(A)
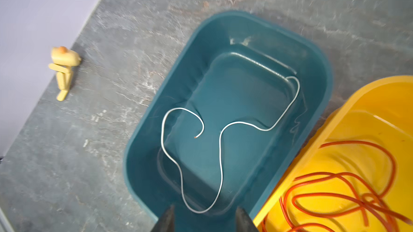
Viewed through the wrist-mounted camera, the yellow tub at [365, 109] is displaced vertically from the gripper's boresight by 0.9in up.
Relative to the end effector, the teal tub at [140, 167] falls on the left.
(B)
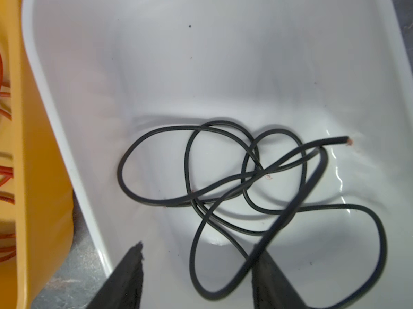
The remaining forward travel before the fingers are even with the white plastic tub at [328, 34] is 3.2in.
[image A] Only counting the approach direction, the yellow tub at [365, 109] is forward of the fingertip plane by 4.4in.
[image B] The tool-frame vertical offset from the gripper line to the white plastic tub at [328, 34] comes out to 2.8in up.
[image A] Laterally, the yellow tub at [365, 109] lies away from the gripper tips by 7.7in right.
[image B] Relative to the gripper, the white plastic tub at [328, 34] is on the right.
